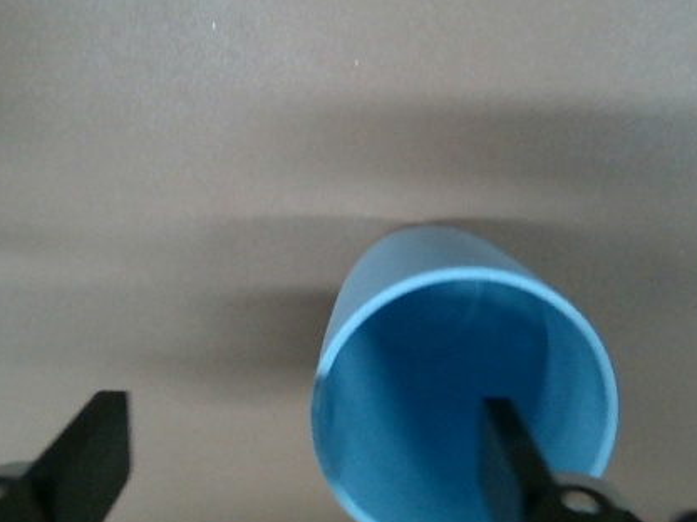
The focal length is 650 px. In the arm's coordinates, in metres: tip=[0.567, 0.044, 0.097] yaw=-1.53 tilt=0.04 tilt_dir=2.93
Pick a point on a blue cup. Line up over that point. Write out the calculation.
Blue cup: at (443, 327)
Going straight down, the gripper lands at: (305, 431)
Gap right in the image ≈ 0.051 m
Gap up in the image ≈ -0.008 m, ignoring height (the point only appears above the landing spot because of the viewpoint)
Image right, in the arm's axes = (cos(yaw), sin(yaw)) = (cos(-1.53), sin(-1.53)) = (0.041, -0.999)
Image up, in the arm's axes = (-sin(yaw), cos(yaw)) = (0.999, 0.041)
Move = gap right · image right + gap up · image up = 0.051 · (0.041, -0.999) + (-0.008) · (0.999, 0.041) = (-0.006, -0.051) m
Target = tip + move = (0.567, 0.044) + (-0.006, -0.051) = (0.561, -0.007) m
Length of the move = √((-0.006)² + (-0.051)²) = 0.051 m
Lined up before moving (within 0.02 m)? 0.051 ≥ 0.02, so no
